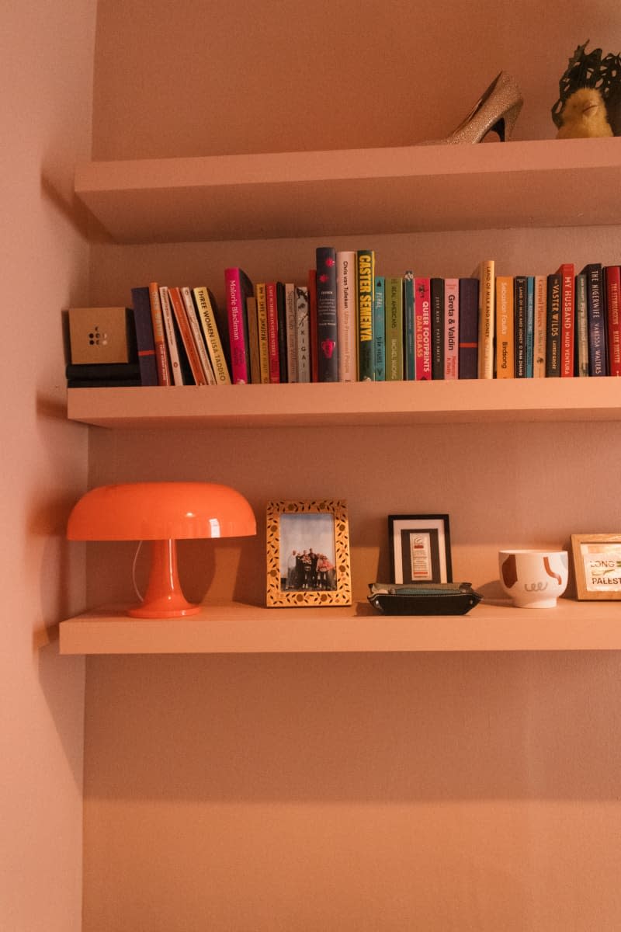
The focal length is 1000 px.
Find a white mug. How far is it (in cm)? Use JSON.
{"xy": [533, 576], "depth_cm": 170.7}
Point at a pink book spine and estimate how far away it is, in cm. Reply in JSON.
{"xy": [237, 326], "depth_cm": 172.7}
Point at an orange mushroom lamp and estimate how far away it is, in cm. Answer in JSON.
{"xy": [160, 528], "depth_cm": 159.8}
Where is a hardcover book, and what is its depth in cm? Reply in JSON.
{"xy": [327, 315], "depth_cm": 168.9}
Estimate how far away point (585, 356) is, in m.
1.704
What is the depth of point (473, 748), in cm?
182.6
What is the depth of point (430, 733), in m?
1.830
